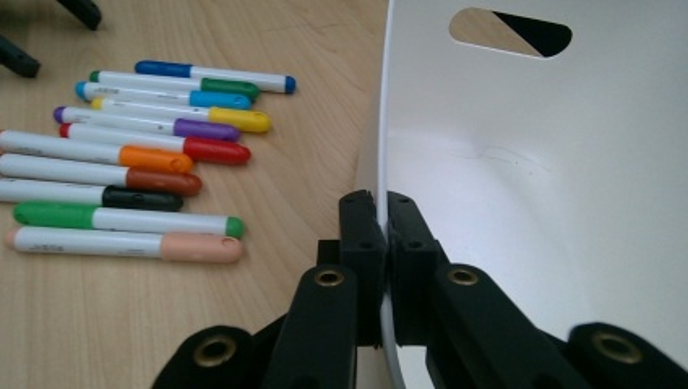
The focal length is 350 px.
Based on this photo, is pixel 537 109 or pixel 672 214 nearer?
pixel 672 214

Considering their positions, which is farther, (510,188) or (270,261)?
(510,188)

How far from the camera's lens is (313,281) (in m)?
0.069

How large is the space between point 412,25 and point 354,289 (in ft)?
0.721

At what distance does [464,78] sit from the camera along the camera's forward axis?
0.266 meters

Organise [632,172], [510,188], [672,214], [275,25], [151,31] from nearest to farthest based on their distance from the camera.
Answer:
[672,214] < [632,172] < [510,188] < [151,31] < [275,25]

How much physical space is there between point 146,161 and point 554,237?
0.300 m

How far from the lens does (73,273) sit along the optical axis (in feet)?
0.683

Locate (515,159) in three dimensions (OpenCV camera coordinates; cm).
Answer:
(14.6, -3.0, 29.9)

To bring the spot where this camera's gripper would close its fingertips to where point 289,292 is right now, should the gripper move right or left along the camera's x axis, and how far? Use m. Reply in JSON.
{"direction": "left", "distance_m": 0.042}

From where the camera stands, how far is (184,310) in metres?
0.205

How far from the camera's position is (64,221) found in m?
0.209

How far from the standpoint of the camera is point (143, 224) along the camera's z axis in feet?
0.707

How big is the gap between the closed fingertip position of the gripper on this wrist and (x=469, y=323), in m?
0.058

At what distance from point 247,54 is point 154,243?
21.7cm

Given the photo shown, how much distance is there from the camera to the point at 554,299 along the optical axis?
23.7 centimetres

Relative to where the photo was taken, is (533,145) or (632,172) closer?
(632,172)

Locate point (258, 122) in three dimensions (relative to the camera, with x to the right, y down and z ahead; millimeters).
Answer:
(-67, -57, 278)

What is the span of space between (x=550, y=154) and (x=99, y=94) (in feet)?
1.199

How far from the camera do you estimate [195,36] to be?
0.351 m

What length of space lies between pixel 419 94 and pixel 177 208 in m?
0.195

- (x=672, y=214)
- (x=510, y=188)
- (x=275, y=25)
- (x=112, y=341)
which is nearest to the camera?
(x=112, y=341)

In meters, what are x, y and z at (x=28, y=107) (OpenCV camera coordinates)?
(-0.245, -0.068, 0.273)

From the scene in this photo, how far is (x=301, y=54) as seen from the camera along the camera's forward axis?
0.358 m

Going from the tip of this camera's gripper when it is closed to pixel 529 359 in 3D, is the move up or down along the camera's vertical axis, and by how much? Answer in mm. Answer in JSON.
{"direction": "down", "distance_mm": 17}

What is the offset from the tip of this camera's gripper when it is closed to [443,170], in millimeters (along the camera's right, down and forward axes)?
(72, -26, 173)

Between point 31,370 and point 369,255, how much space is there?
0.209 m
